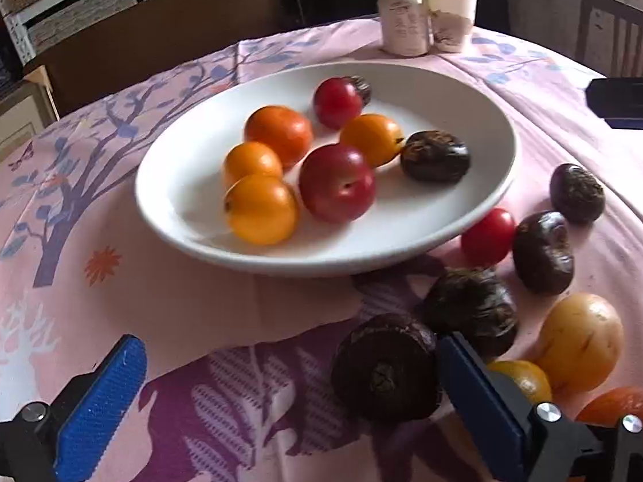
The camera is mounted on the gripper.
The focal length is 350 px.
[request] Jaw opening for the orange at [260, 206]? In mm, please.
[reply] About 35 millimetres.
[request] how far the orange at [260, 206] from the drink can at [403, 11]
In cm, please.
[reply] About 35.2 centimetres.
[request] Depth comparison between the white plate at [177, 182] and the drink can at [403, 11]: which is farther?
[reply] The drink can.
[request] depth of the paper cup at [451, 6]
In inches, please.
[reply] About 12.9 inches.
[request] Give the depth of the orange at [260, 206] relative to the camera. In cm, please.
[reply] About 16.3 centimetres.
